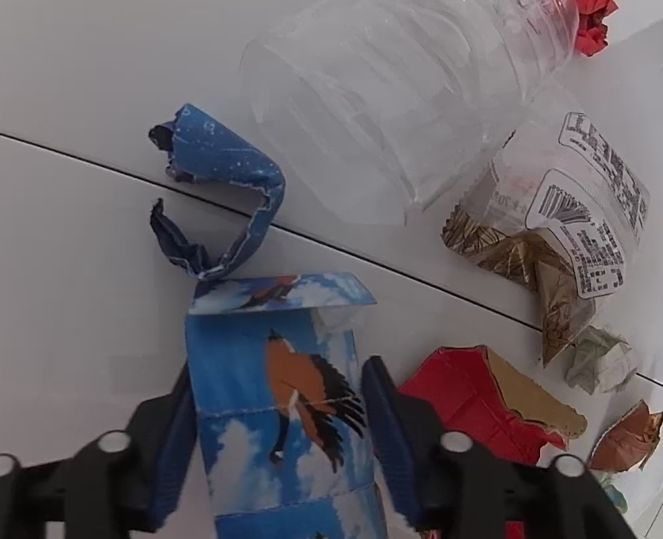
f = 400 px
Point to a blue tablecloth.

This photo doesn't show any blue tablecloth.

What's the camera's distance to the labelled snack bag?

approximately 11.7 centimeters

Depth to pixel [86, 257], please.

approximately 10.7 centimeters

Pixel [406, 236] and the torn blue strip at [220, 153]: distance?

approximately 7.3 centimeters

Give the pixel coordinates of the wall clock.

I can't find the wall clock in this picture.

